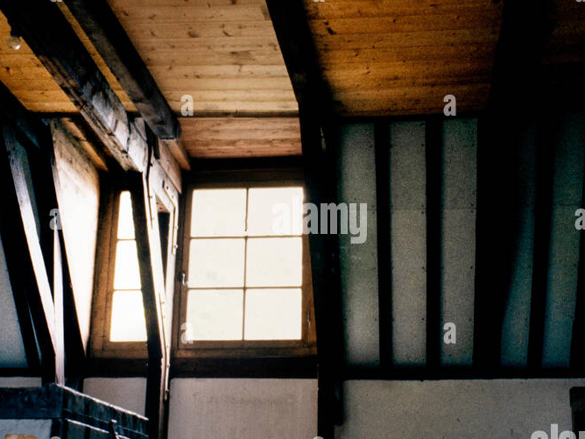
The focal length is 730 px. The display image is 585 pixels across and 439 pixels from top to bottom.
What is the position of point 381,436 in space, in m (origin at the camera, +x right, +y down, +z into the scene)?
(0.75, 1.83, 6.05)

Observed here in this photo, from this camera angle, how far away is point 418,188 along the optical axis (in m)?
5.74

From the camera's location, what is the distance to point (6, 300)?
626cm

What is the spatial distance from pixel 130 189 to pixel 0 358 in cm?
206

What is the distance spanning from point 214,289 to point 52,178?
1682 millimetres

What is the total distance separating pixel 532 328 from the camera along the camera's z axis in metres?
5.93

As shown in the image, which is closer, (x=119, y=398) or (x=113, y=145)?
(x=113, y=145)

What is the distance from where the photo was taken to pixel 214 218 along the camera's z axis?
21.9 ft

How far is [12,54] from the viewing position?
5135mm

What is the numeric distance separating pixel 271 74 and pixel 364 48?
0.78 meters

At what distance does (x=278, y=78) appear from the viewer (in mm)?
5276

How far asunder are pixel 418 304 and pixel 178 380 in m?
2.17

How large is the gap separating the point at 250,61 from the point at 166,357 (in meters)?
2.58

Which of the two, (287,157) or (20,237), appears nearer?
(20,237)

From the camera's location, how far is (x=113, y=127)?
16.9 ft

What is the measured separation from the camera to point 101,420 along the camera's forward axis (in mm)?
3131

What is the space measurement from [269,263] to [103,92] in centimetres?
216

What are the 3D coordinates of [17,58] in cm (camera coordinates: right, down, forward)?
(-187, -110, 517)

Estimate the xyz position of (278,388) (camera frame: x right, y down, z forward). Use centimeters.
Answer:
(-11, 144, 619)

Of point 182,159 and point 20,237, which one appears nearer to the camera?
point 20,237

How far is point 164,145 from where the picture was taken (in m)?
6.23
